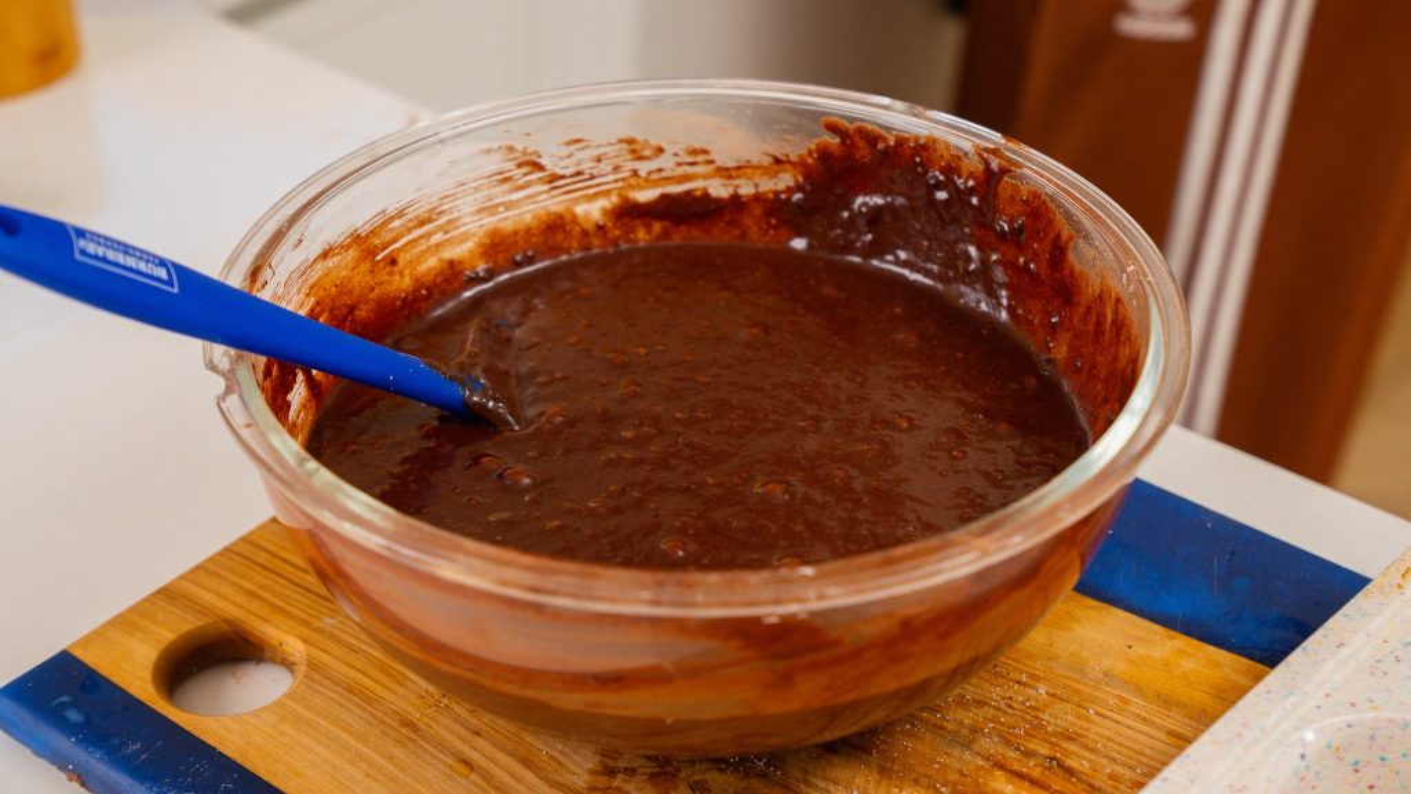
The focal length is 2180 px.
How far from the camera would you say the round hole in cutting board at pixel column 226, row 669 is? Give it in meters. ~0.637 m
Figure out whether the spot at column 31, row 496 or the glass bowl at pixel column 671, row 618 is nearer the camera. the glass bowl at pixel column 671, row 618
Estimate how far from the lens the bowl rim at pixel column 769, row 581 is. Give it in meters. ~0.514 m
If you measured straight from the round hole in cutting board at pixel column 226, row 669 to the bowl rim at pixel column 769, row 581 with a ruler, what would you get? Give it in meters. ~0.201 m
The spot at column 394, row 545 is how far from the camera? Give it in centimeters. ~52.9 cm
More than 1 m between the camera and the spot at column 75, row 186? no
